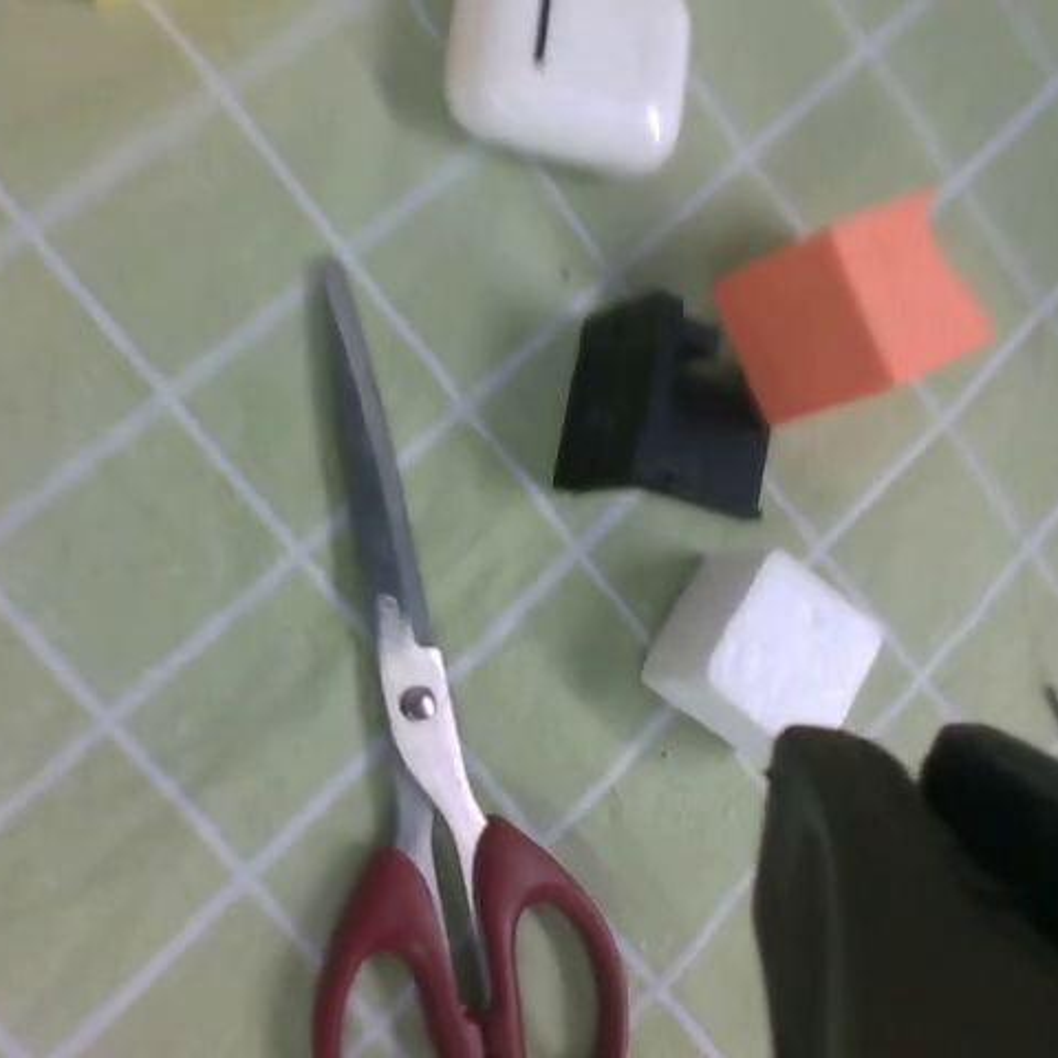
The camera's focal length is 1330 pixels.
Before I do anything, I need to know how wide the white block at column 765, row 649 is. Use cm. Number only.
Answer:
4.0
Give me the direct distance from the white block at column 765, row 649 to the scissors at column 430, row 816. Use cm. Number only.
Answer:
7.3
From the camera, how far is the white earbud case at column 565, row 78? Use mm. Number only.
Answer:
266
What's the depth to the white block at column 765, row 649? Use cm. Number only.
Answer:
26.1
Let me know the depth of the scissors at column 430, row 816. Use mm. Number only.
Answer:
257
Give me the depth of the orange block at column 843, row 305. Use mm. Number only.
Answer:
245
